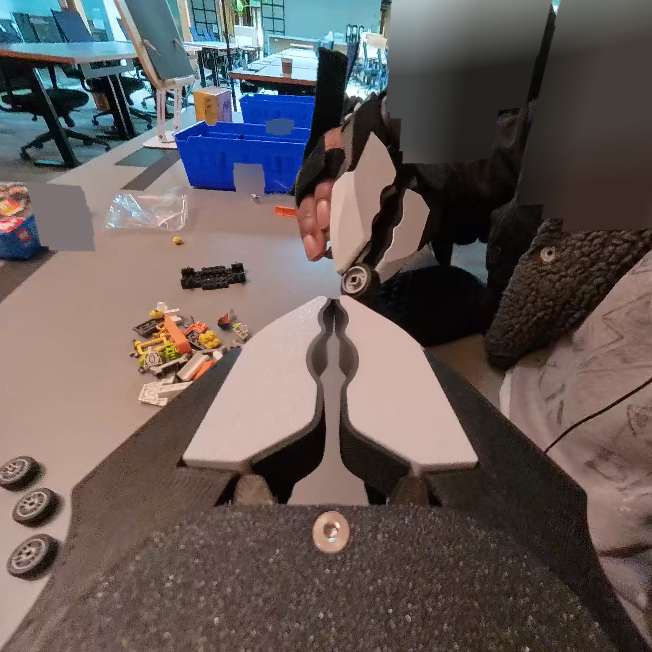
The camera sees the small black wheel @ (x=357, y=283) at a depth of 15.7 centimeters.
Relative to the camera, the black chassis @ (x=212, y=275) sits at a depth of 42.6 centimeters.
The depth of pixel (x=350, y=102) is 26.5 centimeters.
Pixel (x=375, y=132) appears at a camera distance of 18.6 centimeters.
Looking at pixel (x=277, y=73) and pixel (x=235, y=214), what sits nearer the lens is pixel (x=235, y=214).
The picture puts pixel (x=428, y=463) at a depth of 6.3 centimeters.
